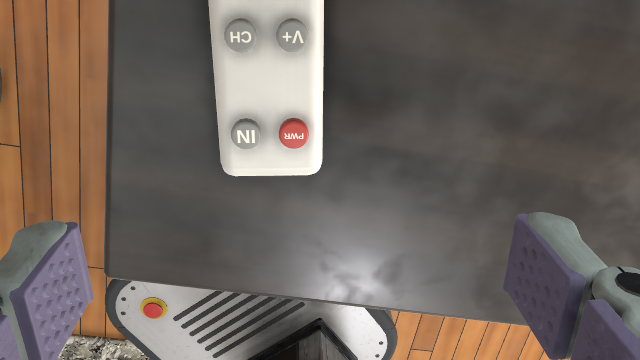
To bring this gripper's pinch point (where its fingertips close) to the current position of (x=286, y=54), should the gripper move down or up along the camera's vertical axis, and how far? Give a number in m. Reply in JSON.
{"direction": "up", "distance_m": 0.074}

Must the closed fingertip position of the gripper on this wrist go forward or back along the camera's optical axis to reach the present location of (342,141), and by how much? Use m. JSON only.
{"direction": "forward", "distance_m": 0.143}

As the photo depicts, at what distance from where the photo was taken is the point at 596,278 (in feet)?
0.363

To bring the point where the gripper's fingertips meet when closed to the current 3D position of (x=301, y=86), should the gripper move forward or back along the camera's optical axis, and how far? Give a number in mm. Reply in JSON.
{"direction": "forward", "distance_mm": 109}

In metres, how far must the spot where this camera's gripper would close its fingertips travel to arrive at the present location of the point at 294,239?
0.168

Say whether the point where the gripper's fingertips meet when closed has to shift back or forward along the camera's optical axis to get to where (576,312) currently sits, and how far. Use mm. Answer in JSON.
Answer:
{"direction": "back", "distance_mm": 24}

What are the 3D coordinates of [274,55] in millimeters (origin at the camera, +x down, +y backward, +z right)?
(-55, -241, -20)

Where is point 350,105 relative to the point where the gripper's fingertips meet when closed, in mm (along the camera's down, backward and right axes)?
(-56, -135, 20)

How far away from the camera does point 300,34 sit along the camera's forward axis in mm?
232

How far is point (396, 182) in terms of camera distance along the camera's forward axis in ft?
0.963

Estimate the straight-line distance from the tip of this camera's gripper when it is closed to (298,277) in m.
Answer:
0.182

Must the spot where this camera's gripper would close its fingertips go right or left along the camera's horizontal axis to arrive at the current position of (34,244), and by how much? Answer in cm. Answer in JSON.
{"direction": "left", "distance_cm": 5.8}

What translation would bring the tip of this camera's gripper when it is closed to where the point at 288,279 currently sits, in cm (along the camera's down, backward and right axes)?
(3.9, -17.8, -1.4)

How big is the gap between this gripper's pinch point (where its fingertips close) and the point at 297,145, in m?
0.121

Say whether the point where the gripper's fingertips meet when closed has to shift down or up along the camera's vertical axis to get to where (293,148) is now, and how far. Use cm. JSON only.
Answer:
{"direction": "up", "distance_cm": 3.3}

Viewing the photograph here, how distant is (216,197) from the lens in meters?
0.292

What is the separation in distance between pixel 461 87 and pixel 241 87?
4.29 inches

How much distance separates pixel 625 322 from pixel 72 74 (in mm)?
1095

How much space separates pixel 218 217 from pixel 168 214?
27 mm

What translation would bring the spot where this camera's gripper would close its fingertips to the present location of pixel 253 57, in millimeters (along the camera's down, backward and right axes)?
(-73, -102, -25)
